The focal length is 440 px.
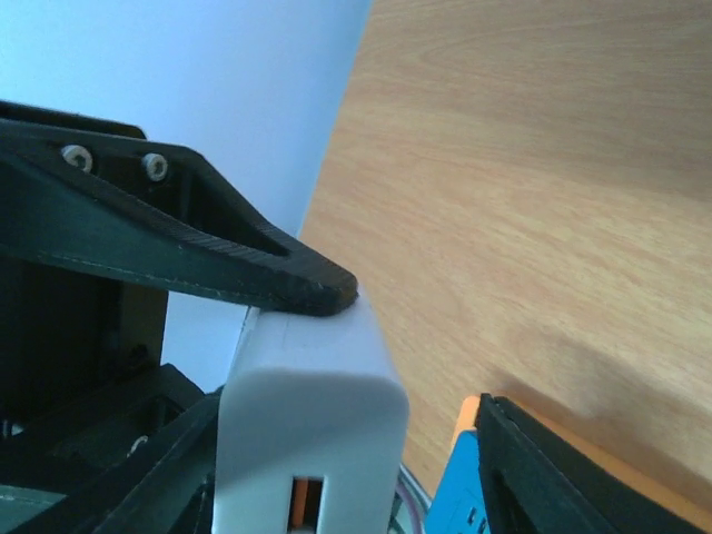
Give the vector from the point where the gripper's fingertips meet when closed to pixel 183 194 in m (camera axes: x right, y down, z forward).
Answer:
(-0.047, -0.053, 0.025)

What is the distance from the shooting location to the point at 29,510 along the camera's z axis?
0.309 ft

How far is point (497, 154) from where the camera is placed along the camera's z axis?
1.093ft

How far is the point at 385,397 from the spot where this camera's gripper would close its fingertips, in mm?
33

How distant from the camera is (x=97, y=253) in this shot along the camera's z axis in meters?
0.080

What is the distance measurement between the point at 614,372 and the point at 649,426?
0.100 feet

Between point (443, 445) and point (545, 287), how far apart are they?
0.476ft

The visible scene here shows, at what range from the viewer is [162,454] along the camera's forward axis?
6.5cm

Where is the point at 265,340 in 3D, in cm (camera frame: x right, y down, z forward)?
(-1.4, 1.3, 7.2)

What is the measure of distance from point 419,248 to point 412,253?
0.42 inches

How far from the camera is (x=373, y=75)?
0.503 m

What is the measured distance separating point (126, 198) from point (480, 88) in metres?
0.341

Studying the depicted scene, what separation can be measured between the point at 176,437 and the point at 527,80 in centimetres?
33.7

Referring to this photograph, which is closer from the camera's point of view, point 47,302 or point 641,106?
point 47,302

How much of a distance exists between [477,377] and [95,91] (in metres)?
0.503

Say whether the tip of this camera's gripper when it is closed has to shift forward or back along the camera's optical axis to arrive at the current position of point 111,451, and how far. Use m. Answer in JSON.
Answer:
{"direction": "forward", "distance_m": 0.027}

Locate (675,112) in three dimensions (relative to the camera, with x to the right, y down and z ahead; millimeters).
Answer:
(176, -82, 235)

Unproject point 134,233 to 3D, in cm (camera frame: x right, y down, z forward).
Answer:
(-4.0, -0.6, 7.9)

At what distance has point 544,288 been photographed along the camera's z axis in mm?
285

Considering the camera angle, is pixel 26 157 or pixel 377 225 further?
pixel 377 225

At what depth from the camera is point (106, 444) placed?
0.393 feet

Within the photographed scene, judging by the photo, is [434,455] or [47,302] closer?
[47,302]

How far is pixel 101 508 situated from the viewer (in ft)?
0.172

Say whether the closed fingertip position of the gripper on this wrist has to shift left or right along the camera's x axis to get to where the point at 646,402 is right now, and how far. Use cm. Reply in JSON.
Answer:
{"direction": "right", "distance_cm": 15.3}

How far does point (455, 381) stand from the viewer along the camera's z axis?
13.16 inches

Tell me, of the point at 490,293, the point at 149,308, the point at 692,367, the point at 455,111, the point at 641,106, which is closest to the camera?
the point at 149,308

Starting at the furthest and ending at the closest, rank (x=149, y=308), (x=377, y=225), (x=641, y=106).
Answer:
(x=377, y=225), (x=641, y=106), (x=149, y=308)
